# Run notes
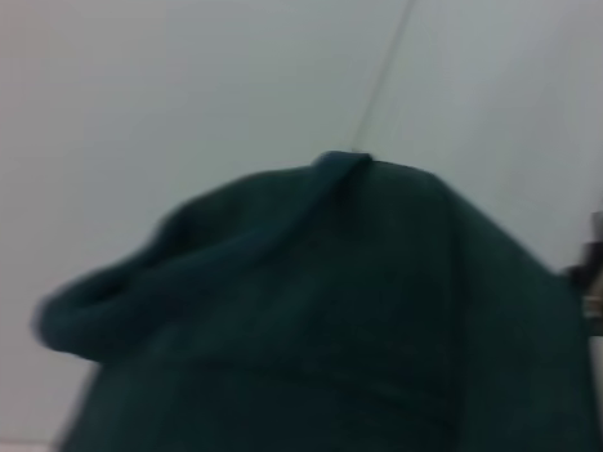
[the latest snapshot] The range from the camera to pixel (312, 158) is 65 centimetres.
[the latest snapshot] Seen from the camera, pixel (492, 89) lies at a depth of 83 centimetres.
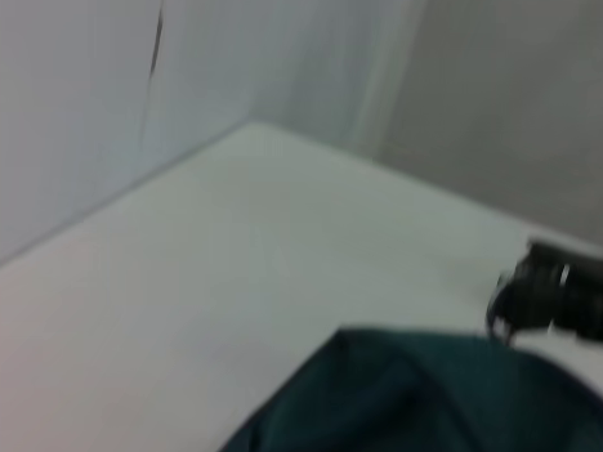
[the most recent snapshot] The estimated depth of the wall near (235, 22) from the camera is 67 centimetres.
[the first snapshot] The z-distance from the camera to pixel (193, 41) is 52 centimetres.
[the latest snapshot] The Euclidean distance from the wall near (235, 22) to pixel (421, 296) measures 28 centimetres.
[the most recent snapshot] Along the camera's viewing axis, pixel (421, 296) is 62 centimetres out.
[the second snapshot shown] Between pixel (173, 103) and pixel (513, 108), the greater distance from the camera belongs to pixel (513, 108).
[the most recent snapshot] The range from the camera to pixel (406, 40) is 133 centimetres.
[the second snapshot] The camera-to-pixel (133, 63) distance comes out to 54 centimetres.
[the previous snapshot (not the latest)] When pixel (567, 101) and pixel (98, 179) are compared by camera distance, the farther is pixel (567, 101).
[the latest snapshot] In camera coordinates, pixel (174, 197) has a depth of 66 centimetres.
